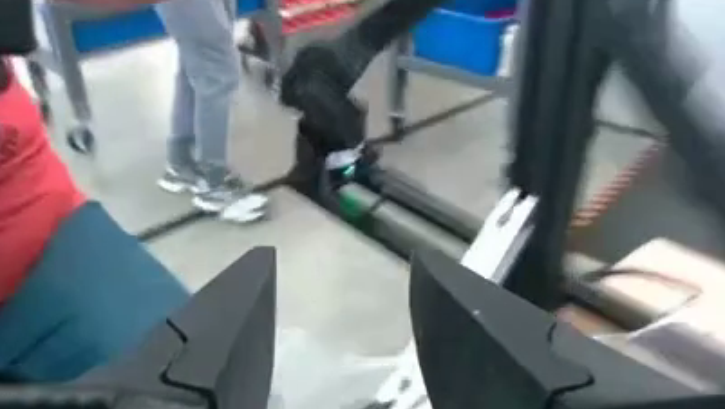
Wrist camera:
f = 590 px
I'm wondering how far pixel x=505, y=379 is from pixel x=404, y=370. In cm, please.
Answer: 32.4
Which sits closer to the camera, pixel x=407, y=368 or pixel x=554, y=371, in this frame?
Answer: pixel x=554, y=371
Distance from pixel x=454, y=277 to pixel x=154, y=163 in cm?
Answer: 215.6
